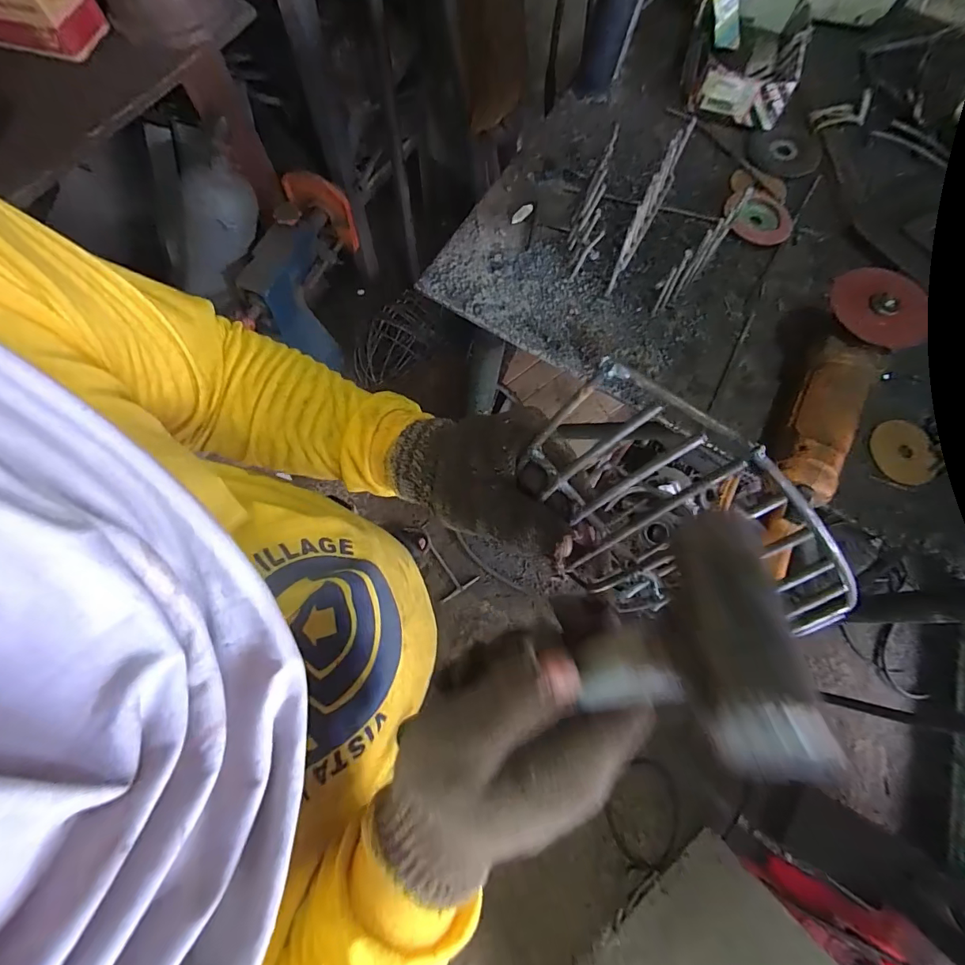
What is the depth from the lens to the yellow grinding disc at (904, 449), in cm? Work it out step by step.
Edges: (870, 456), (937, 456)
Actual size across the view ≈ 7.5 cm
Size in the image = 937 − 870 = 67 px
Focal length ≈ 450 px
Distance = focal length × actual size / size in the image = 450 × 7.5 / 67 = 50.4 cm
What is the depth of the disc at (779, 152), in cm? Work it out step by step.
Edges: (745, 152), (821, 152)
Actual size across the view ≈ 10.6 cm
Size in the image = 821 − 745 = 76 px
Distance = focal length × actual size / size in the image = 450 × 10.6 / 76 = 62.8 cm
